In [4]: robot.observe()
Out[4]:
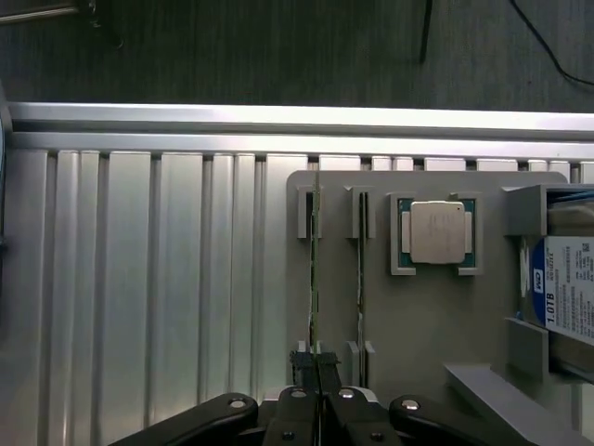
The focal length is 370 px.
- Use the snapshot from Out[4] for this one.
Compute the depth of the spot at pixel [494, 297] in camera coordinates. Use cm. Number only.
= 26.5
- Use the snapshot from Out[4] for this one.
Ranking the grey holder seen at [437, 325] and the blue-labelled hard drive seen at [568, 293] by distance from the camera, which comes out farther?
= grey holder
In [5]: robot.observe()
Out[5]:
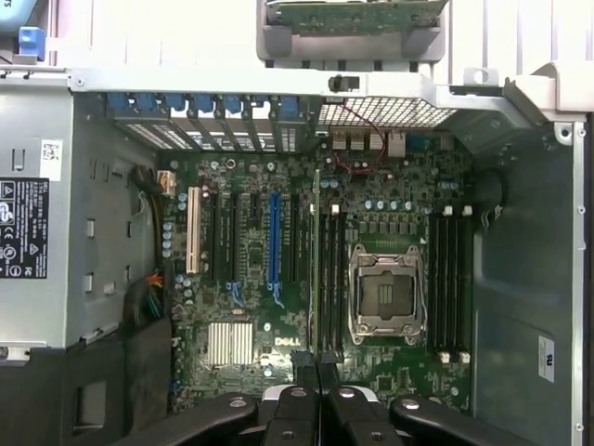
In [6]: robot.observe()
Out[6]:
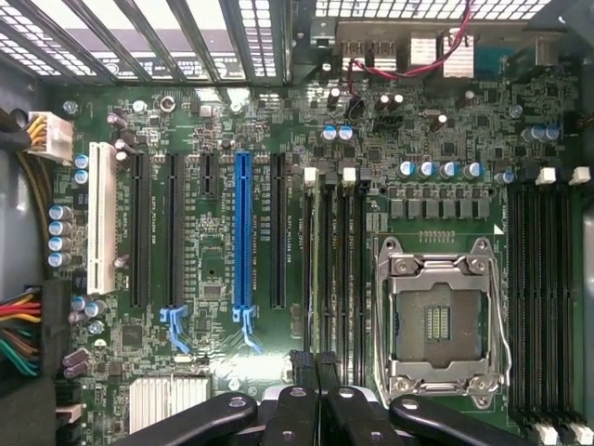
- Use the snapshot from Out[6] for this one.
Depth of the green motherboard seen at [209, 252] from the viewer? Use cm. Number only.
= 21.9
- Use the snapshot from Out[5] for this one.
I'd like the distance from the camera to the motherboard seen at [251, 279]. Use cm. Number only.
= 37.7
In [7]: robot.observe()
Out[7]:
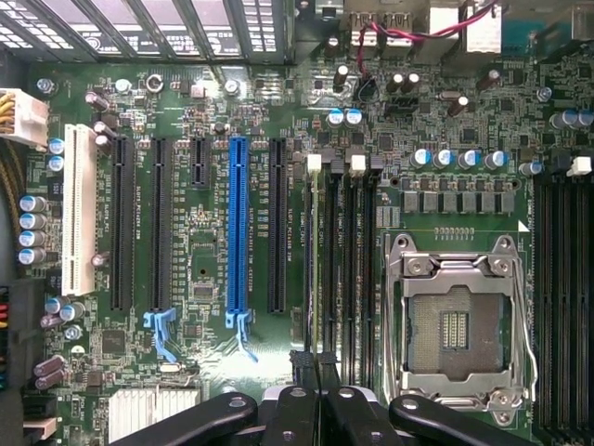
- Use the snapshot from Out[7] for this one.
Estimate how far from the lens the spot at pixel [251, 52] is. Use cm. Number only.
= 18.5
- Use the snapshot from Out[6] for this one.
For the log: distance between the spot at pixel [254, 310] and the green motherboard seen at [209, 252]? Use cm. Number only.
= 4.4
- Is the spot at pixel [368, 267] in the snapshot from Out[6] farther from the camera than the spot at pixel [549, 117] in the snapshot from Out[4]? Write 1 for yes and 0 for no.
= 0
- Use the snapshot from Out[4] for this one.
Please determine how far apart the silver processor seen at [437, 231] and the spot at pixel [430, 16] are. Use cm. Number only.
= 105.0
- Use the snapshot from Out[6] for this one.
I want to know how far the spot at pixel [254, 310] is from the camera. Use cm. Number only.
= 21.8
